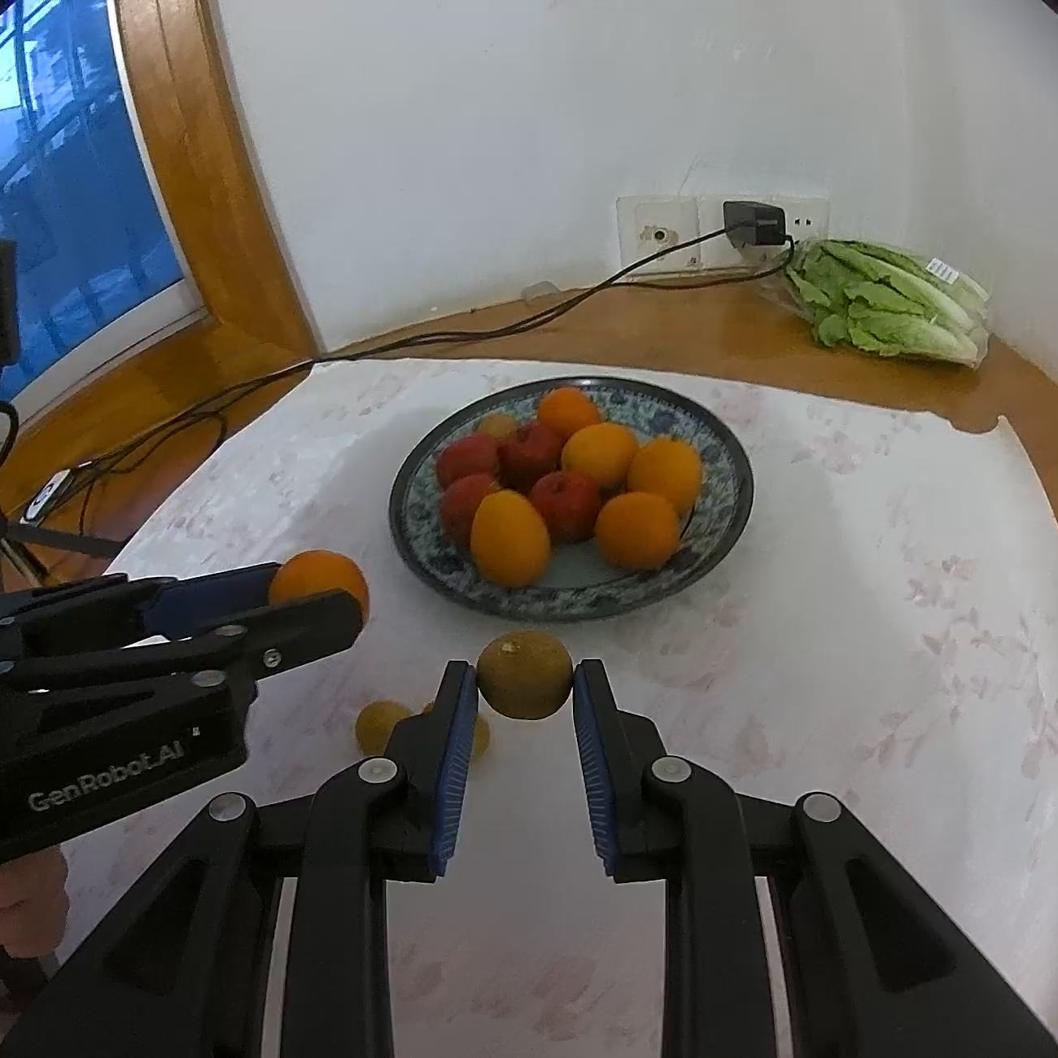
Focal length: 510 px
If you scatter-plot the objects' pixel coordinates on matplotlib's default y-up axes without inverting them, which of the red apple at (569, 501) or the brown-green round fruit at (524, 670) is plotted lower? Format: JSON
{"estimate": "the red apple"}
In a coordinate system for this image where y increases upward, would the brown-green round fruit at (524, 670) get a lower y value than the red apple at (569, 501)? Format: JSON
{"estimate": "yes"}
